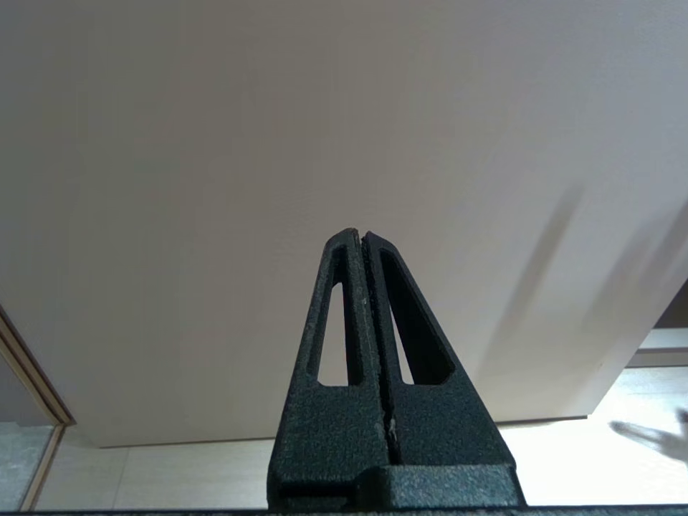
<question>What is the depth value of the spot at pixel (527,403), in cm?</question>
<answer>Roughly 86.2 cm.</answer>
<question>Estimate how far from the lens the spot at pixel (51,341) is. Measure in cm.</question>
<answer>It's roughly 63.3 cm from the lens.</answer>
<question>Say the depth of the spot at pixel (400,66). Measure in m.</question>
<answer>The spot at pixel (400,66) sits about 0.446 m away.</answer>
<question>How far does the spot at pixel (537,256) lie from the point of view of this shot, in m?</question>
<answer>That's 0.626 m.</answer>
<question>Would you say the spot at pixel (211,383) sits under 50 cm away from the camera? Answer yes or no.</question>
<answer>No.</answer>
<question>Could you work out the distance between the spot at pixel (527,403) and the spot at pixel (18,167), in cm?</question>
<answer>That's roughly 85.8 cm.</answer>
